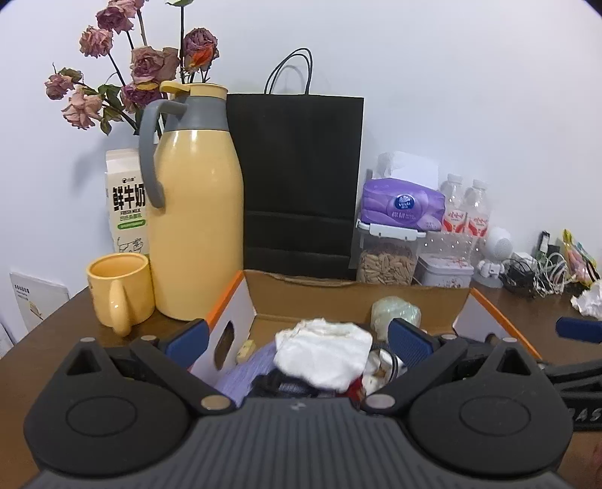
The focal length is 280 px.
How much distance separates the camera from the crumpled white cloth at <324, 350>?
(a) 40.4 cm
(b) 22.1 cm
=> (b)
What distance is the point at <74, 305> from the camera at?
(a) 22.8 cm
(b) 34.5 cm
=> (b)
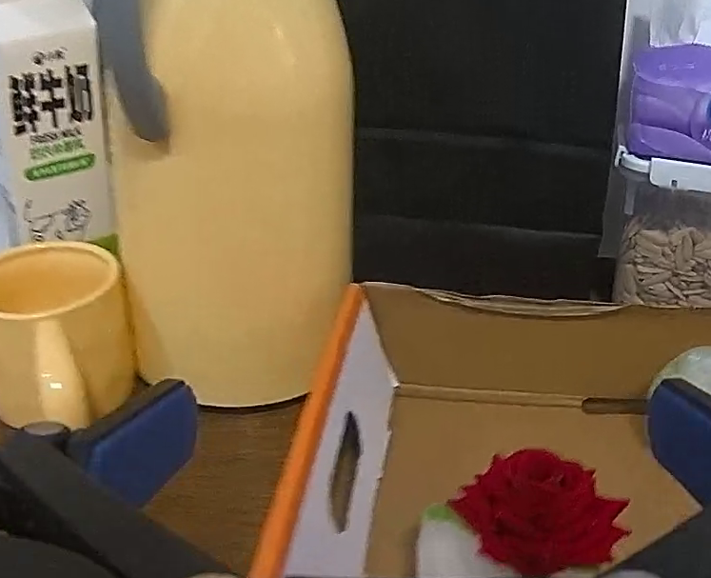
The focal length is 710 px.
How much distance separates the camera from the point at <602, 371>?
(a) 39.3 cm
(b) 80.7 cm
(c) 165.8 cm
(d) 340.7 cm
=> (a)
What distance is the cardboard box at <621, 365> from the camera at?
(a) 10.3 cm
(b) 38.9 cm
(c) 20.1 cm
(d) 75.4 cm
=> (b)
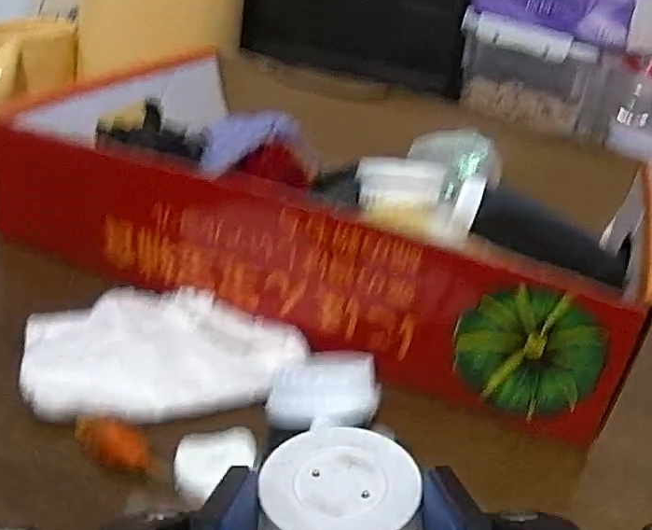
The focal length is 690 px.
How much distance separates the camera from the white round disc at <339, 496>?
(a) 13.6 cm
(b) 26.6 cm
(c) 52.2 cm
=> (a)
What distance is the point at <253, 416> from the camera at?
(a) 26.1 cm
(b) 54.0 cm
(c) 6.1 cm
(d) 12.6 cm
=> (a)
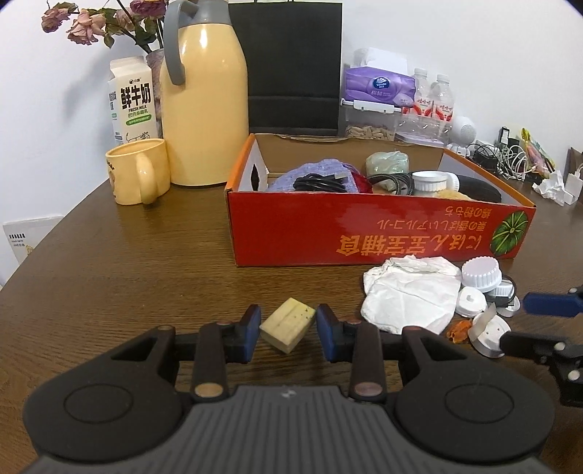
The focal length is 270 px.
How much distance separates the camera from the table at <128, 277>?
(a) 33.7 cm
(b) 9.3 cm
(c) 14.3 cm
(d) 21.9 cm
=> (d)
What distance is the point at <189, 242> from the camera at?
(a) 26.9 cm
(b) 13.2 cm
=> (a)
